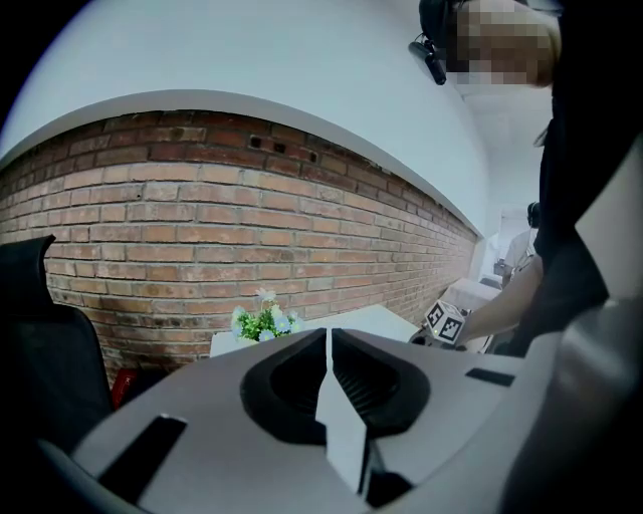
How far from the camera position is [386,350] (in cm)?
7.0

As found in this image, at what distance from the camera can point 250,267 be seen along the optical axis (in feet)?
1.511

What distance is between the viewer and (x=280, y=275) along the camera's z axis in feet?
1.689

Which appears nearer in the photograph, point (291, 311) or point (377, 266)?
point (291, 311)

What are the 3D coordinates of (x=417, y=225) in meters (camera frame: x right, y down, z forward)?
(0.593, -0.187, 0.849)

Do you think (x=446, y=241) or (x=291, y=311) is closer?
(x=291, y=311)

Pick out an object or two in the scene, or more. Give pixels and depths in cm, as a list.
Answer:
- rough red brick wall (201, 221): 36.4 cm

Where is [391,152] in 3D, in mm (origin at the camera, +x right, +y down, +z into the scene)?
(244, -367, 450)

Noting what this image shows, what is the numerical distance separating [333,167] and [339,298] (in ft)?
1.794

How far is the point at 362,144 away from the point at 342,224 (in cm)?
29.9

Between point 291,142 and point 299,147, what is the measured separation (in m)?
0.032

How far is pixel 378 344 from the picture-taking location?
0.256ft

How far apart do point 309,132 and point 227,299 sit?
23.64 inches

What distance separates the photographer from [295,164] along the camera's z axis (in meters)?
0.454

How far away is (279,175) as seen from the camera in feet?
1.443

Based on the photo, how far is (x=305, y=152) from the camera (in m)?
0.456

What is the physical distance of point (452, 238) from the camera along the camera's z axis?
122.9 cm

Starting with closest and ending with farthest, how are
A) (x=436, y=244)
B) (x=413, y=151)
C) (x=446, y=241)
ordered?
(x=413, y=151) < (x=436, y=244) < (x=446, y=241)
